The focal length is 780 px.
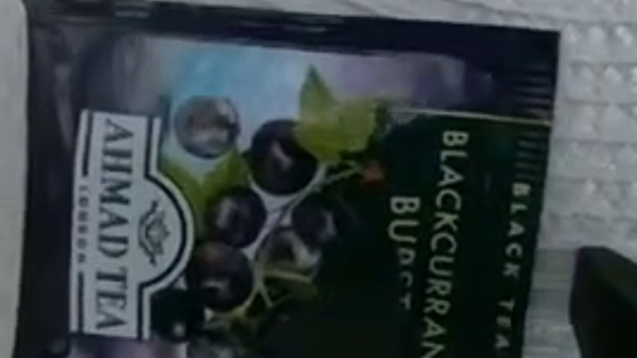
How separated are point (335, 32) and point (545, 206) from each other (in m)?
0.032

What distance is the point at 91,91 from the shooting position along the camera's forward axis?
10.0cm

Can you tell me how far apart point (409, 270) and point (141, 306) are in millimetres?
35

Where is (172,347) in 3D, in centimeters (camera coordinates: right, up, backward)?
(-1.8, -2.1, -10.2)

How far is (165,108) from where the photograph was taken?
0.098 metres

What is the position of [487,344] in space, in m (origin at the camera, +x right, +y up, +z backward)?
(0.020, -0.020, -0.091)

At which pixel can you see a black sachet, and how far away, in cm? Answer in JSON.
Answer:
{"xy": [277, 268], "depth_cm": 9.7}

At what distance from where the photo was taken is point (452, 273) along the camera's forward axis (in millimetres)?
91

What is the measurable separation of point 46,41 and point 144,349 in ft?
0.133

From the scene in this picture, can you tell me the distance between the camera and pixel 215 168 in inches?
3.83

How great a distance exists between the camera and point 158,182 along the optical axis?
99mm

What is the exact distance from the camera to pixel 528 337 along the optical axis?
0.092 meters

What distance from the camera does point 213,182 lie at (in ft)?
0.320

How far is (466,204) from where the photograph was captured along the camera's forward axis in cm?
8.9
